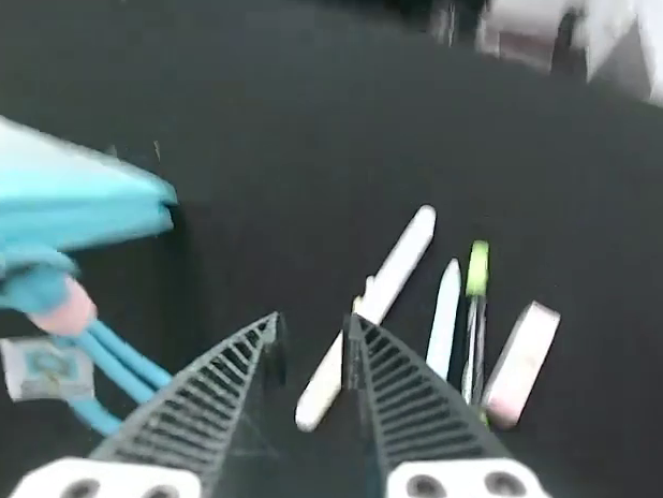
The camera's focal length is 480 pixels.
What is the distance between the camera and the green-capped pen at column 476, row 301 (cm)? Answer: 27.5 cm
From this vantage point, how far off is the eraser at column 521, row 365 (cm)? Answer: 25.6 cm
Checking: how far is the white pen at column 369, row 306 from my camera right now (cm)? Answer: 26.8 cm
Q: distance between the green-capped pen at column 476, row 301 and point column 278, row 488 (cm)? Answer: 14.4 cm
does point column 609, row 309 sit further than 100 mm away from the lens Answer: yep
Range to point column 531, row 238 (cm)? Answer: 30.6 cm
